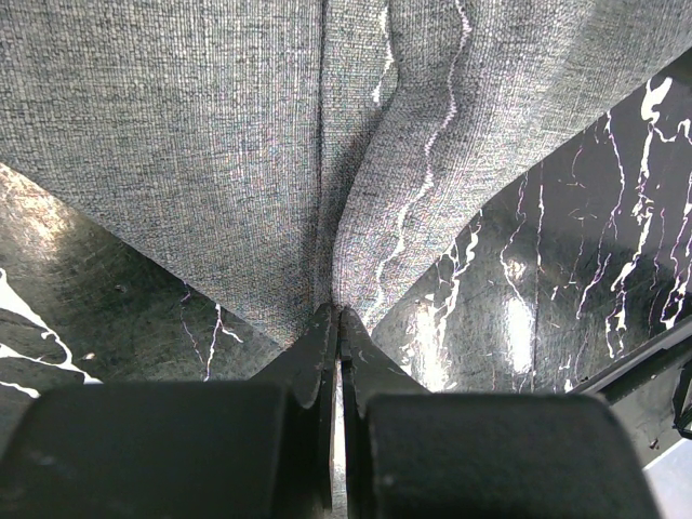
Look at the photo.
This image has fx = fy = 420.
- What forward advance puts the fingertips level with the cloth near (x=270, y=146), in meters? Round it. Tell me briefly.
- 0.03 m along the approach axis.
- How far to the left or right of where the gripper is pointing is the cloth near (x=270, y=146), in meters? Round it. Tell me briefly.
- It comes to 0.02 m to the left.
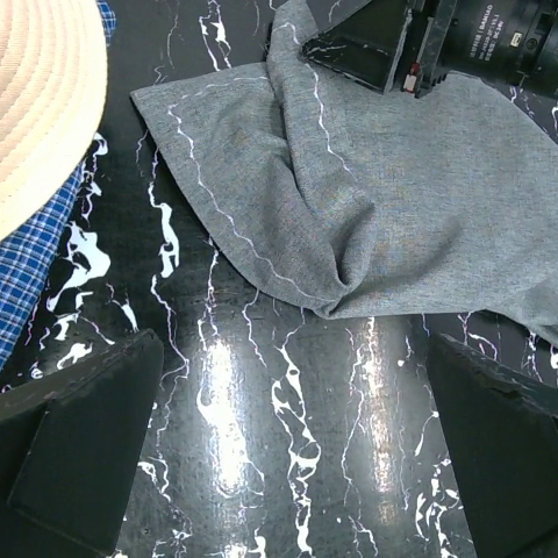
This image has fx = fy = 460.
- What forward advance puts the fingertips level with the hat, in meters? Round it. Tell me briefly.
- 0.09 m along the approach axis.
- How far to the left or right of where the gripper is pointing is the grey napkin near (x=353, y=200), in meters? Round it. Tell me briefly.
- It comes to 0.04 m to the right.
